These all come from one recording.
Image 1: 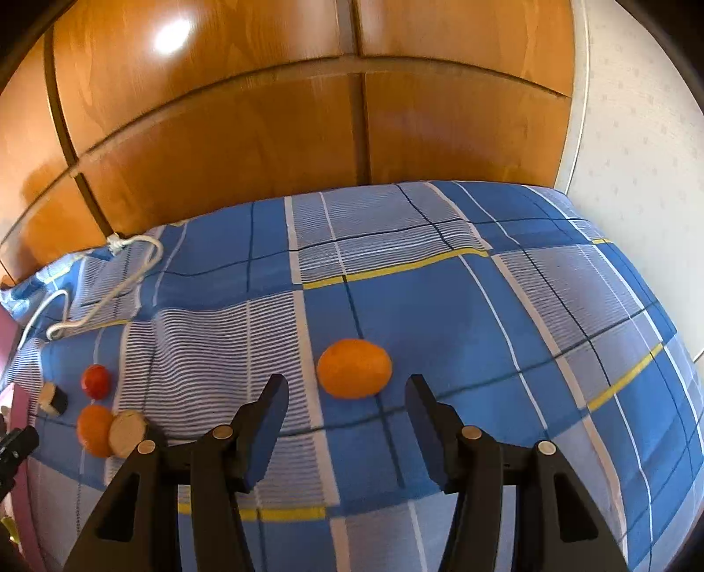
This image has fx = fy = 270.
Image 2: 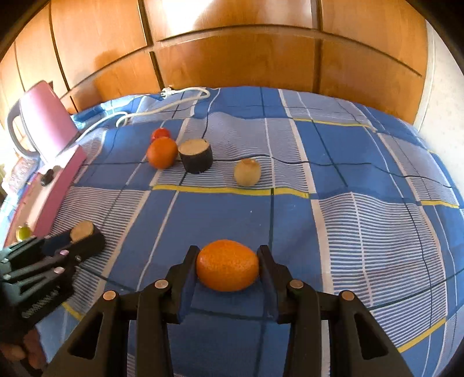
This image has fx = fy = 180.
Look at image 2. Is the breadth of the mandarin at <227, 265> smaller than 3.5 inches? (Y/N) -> Y
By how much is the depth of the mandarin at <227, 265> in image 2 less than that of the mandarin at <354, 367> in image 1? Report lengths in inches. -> 1.6 inches
